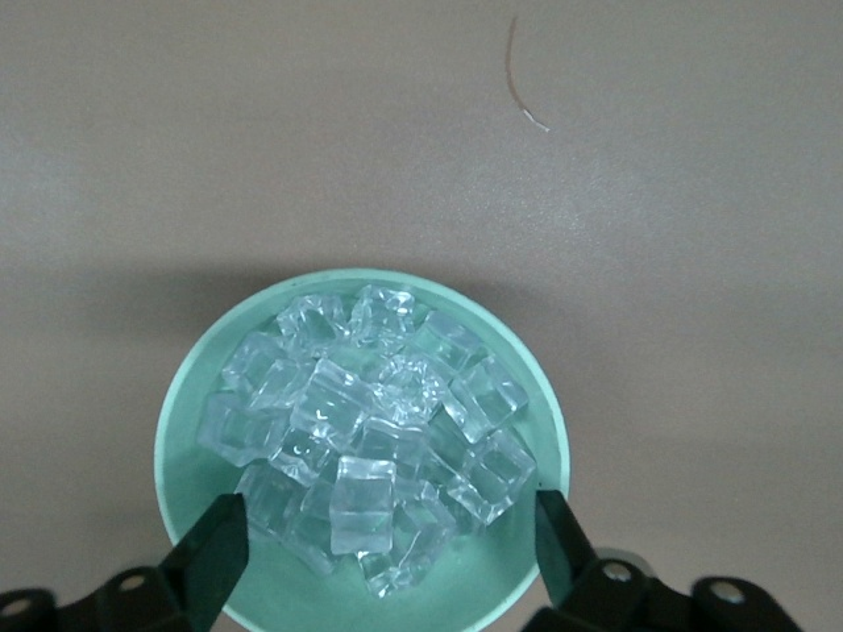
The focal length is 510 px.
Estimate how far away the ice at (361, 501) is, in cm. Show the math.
True size: about 3.5 cm
Endpoints: (359, 550), (363, 459)
Size in the image = sqrt((363 - 359)^2 + (550 - 459)^2) = 91 px
Distance from the camera = focal length * true size / size in the image = 510 * 3.5 / 91 = 19.6 cm
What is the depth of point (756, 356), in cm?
21.0
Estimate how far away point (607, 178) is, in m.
0.201
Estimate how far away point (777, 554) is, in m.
0.221
